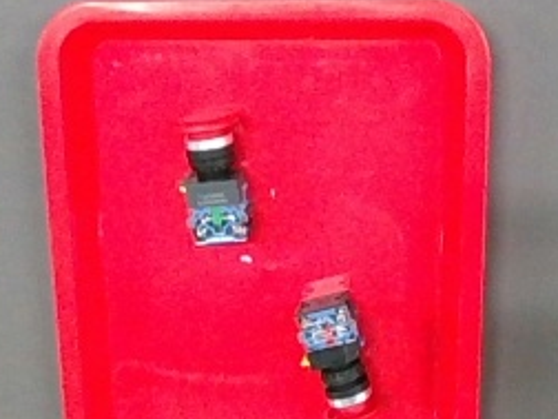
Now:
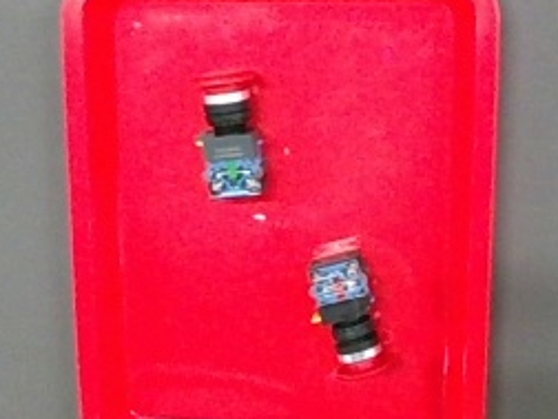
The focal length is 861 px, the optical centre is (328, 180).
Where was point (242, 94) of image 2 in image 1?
[226, 138]
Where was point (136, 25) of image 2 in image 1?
[115, 64]
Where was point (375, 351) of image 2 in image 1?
[365, 394]
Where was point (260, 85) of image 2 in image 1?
[244, 125]
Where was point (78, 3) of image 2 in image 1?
[54, 47]
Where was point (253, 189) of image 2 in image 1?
[239, 235]
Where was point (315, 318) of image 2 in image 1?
[304, 362]
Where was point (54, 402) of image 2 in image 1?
out of view
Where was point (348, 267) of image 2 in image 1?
[337, 312]
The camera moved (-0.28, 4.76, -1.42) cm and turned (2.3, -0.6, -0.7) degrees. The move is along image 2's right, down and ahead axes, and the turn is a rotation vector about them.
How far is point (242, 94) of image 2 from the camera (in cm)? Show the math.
Same point in image 1: (226, 138)
Lens distortion: small
Without the rotation = (226, 138) rotated by (-2.3, 0.6, 0.7) degrees = (236, 171)
Disparity in y = 171 - 94 = 77 px
Pixels from centre = 171 - 180 = -9 px
Depth = (focal length * move down - pixels from centre * move ahead) / disparity = (861 * 4.76 - (-9) * (-1.42)) / 77 = (4098.36 - 12.78) / 77 = 4085.58 / 77 = 53.1 cm
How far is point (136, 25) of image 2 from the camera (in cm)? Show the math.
Same point in image 1: (115, 64)
Lens distortion: small
Without the rotation = (115, 64) rotated by (-2.3, 0.6, 0.7) degrees = (127, 97)
Disparity in y = 97 - 25 = 72 px
Pixels from centre = 97 - 180 = -83 px
Depth = (focal length * move down - pixels from centre * move ahead) / disparity = (861 * 4.76 - (-83) * (-1.42)) / 72 = (4098.36 - 117.86) / 72 = 3980.5 / 72 = 55.3 cm
